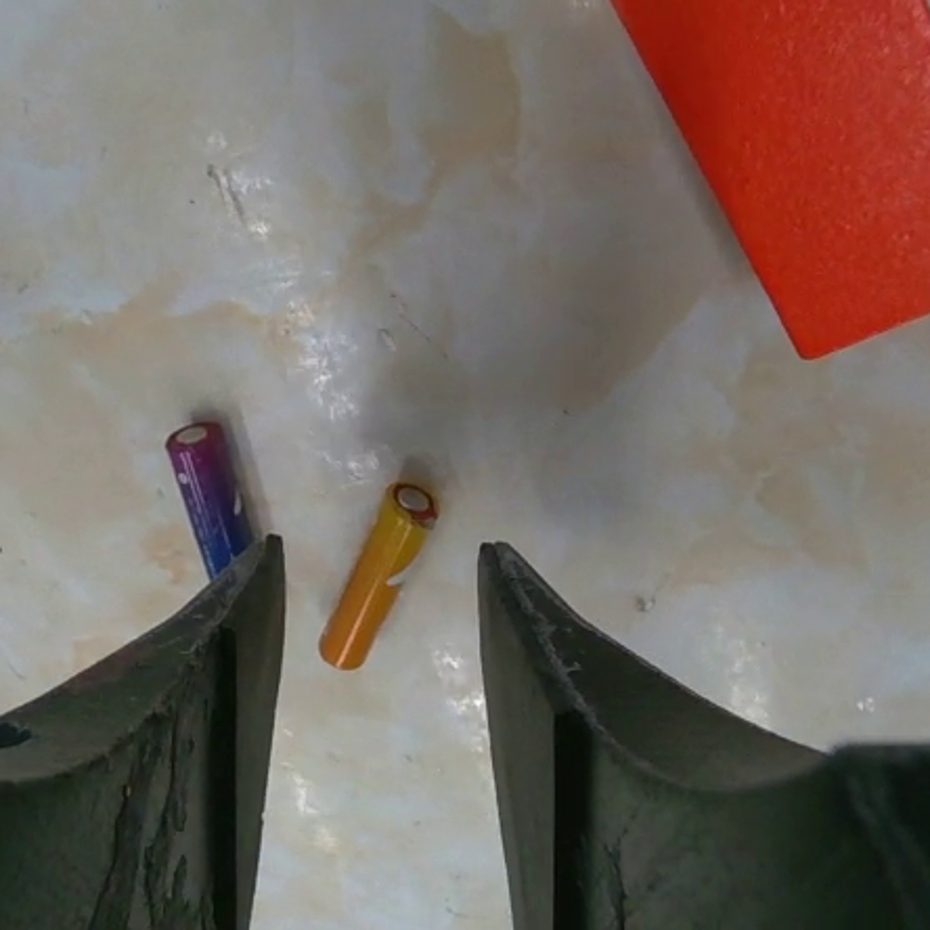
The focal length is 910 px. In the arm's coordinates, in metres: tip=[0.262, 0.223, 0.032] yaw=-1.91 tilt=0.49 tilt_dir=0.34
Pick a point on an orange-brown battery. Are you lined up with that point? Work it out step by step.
Orange-brown battery: at (407, 510)
Going straight down, the gripper lands at: (406, 515)
Offset right in the picture ≈ 0.001 m
Offset up in the picture ≈ 0.000 m
Picture right, in the arm's axes = (cos(yaw), sin(yaw)) = (cos(-1.91), sin(-1.91)) = (-0.333, -0.943)
Picture up, in the arm's axes = (-sin(yaw), cos(yaw)) = (0.943, -0.333)
Move = offset right × picture right + offset up × picture up = 0.001 × (-0.333, -0.943) + 0.000 × (0.943, -0.333) = (0.000, -0.001) m
Target = tip + move = (0.262, 0.223) + (0.000, -0.001) = (0.262, 0.222) m
Distance to move = √(0.000² + (-0.001)²) = 0.001 m
Lined up (within 0.02 m)? 0.001 < 0.02, so yes
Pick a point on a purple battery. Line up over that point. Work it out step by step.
Purple battery: at (197, 447)
Going straight down, the gripper lands at: (406, 515)
Offset right in the picture ≈ -0.039 m
Offset up in the picture ≈ 0.008 m
Picture right, in the arm's axes = (cos(yaw), sin(yaw)) = (cos(-1.91), sin(-1.91)) = (-0.333, -0.943)
Picture up, in the arm's axes = (-sin(yaw), cos(yaw)) = (0.943, -0.333)
Move = offset right × picture right + offset up × picture up = -0.039 × (-0.333, -0.943) + 0.008 × (0.943, -0.333) = (0.021, 0.034) m
Target = tip + move = (0.262, 0.223) + (0.021, 0.034) = (0.283, 0.257) m
Distance to move = √(0.021² + 0.034²) = 0.040 m
Lined up before the move (within 0.02 m)? 0.040 ≥ 0.02, so no
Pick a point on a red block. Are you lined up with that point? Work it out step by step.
Red block: at (778, 19)
Going straight down, the gripper lands at: (406, 515)
Offset right in the picture ≈ 0.046 m
Offset up in the picture ≈ 0.082 m
Picture right, in the arm's axes = (cos(yaw), sin(yaw)) = (cos(-1.91), sin(-1.91)) = (-0.333, -0.943)
Picture up, in the arm's axes = (-sin(yaw), cos(yaw)) = (0.943, -0.333)
Move = offset right × picture right + offset up × picture up = 0.046 × (-0.333, -0.943) + 0.082 × (0.943, -0.333) = (0.062, -0.071) m
Target = tip + move = (0.262, 0.223) + (0.062, -0.071) = (0.324, 0.152) m
Distance to move = √(0.062² + (-0.071)²) = 0.094 m
Lined up (within 0.02 m)? 0.094 ≥ 0.02, so no
